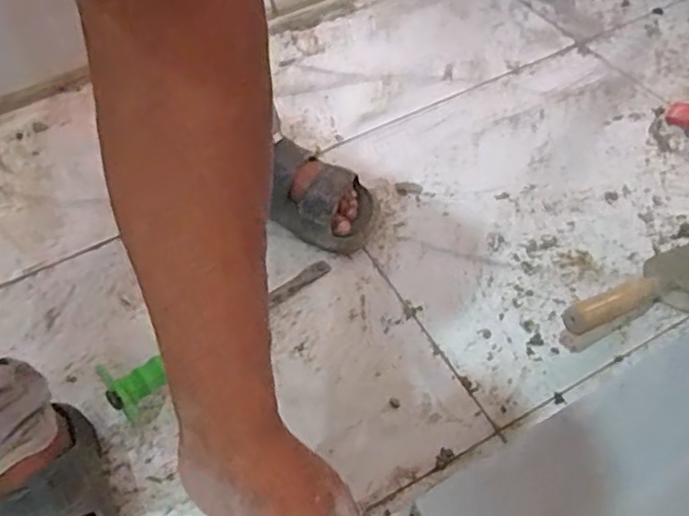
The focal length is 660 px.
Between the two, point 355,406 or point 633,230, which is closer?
point 355,406

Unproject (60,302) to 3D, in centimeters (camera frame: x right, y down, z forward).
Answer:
(-34.2, 5.5, 85.6)

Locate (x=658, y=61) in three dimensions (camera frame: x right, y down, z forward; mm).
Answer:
(481, -301, 968)

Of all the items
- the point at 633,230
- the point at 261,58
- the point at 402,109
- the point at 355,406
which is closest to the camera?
the point at 261,58

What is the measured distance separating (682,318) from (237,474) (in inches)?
20.83

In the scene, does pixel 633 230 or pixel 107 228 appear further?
pixel 107 228

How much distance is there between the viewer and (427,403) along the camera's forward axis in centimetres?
66.8

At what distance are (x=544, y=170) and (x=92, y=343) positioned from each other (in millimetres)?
607

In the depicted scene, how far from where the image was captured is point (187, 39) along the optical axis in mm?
298

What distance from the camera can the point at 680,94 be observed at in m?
0.911

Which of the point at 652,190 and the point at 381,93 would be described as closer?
the point at 652,190

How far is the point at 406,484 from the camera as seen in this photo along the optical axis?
0.620m

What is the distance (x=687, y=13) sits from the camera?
1024 millimetres

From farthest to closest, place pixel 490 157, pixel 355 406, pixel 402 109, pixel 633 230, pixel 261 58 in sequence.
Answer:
pixel 402 109 > pixel 490 157 > pixel 633 230 > pixel 355 406 > pixel 261 58

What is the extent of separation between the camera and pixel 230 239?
324 millimetres

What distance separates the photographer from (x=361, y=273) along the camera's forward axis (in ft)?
2.628

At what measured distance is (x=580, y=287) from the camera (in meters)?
0.726

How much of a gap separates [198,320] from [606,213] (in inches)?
24.04

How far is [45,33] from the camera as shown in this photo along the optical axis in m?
1.161

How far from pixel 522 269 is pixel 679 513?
0.379 meters

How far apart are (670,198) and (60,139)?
2.996ft

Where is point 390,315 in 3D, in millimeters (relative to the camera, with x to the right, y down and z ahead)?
(54, 66, 753)

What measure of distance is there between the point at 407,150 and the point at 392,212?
12.3 cm
